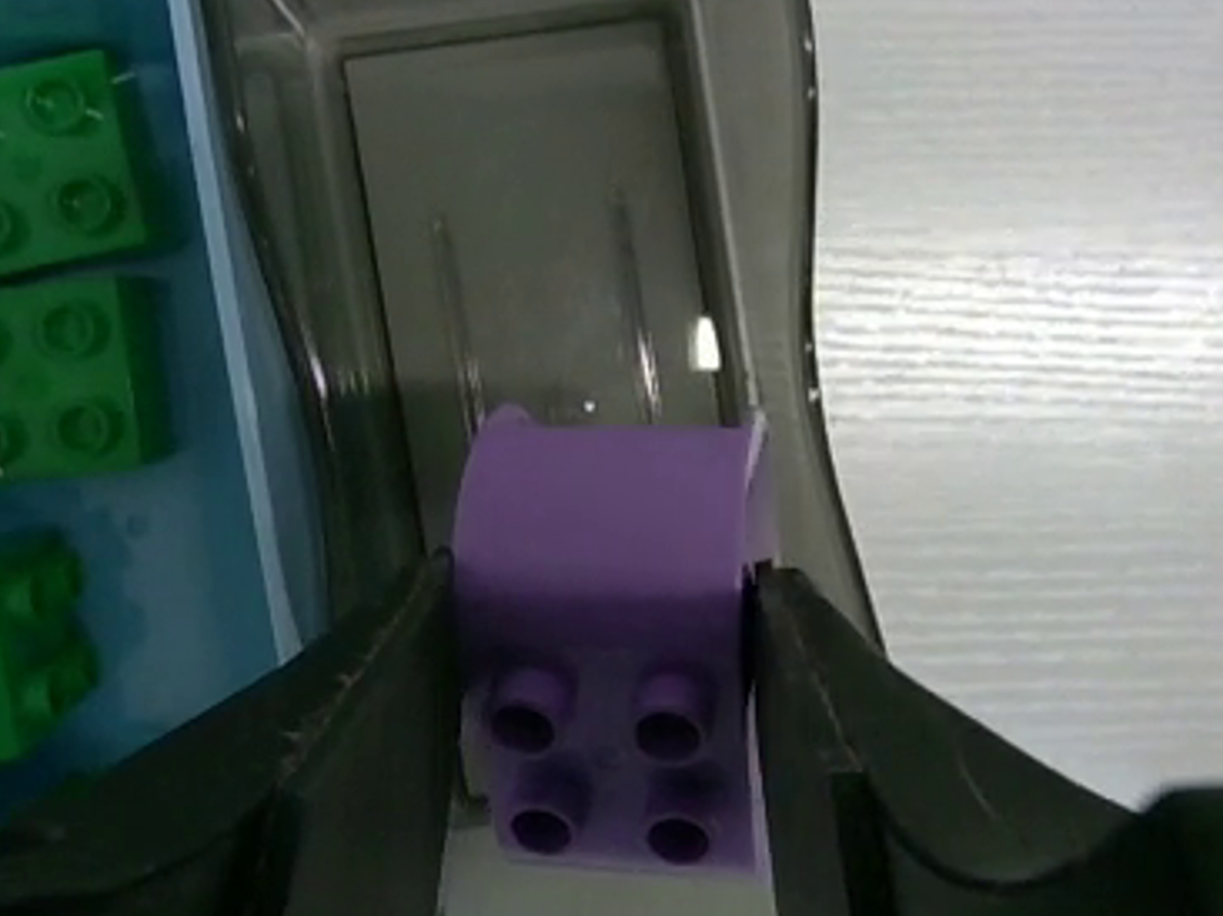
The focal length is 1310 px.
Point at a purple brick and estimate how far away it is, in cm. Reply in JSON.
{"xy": [606, 660], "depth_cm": 13.5}
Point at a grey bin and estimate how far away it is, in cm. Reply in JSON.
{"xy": [536, 158], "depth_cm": 23.8}
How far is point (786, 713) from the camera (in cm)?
10.3
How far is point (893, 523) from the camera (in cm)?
25.1
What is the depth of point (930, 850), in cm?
6.6
